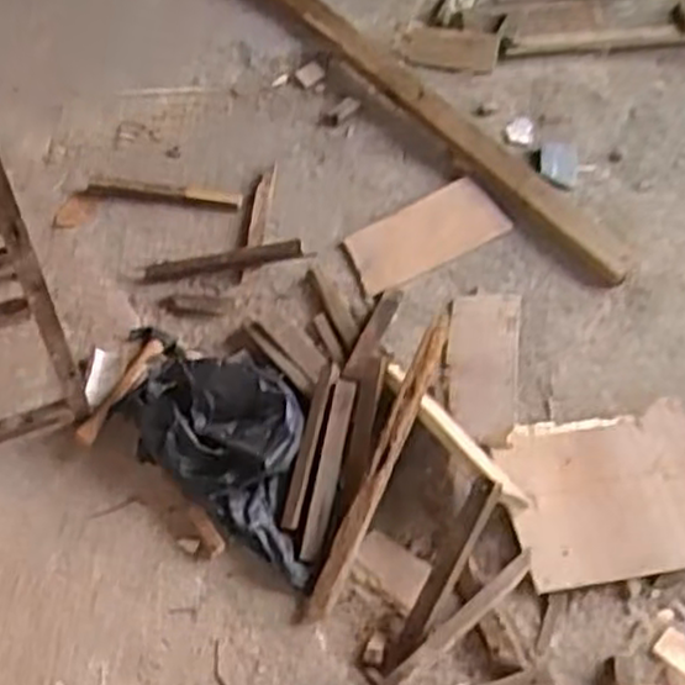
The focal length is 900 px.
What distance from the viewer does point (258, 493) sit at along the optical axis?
1.278 m

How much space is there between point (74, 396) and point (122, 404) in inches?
3.01

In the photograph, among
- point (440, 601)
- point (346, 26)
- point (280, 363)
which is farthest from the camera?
point (346, 26)

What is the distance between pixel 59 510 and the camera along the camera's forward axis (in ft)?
4.185

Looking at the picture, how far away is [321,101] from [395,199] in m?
0.289

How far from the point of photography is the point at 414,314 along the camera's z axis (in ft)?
5.010

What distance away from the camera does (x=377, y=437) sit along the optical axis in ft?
4.410

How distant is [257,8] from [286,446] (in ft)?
3.538

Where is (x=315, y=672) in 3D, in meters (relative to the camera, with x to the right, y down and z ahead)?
(-0.037, 0.438, 1.173)

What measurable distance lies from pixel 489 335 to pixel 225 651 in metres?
0.661

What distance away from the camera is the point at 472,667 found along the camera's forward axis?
1186 millimetres

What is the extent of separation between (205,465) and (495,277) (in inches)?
24.27

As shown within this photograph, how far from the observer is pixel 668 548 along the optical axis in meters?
1.248

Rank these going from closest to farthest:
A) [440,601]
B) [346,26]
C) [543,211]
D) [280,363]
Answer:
[440,601] < [280,363] < [543,211] < [346,26]

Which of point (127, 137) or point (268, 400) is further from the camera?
point (127, 137)

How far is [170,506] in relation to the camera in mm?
1277

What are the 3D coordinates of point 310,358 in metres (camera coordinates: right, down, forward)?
(-0.055, 0.027, 1.445)

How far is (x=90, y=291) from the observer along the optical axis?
1530 millimetres

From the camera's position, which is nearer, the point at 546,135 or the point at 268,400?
the point at 268,400

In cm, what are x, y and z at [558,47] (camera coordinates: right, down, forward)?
(42.0, -58.0, 187.9)

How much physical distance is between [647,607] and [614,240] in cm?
66.2

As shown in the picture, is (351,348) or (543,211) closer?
(351,348)

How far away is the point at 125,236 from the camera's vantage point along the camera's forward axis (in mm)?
1602
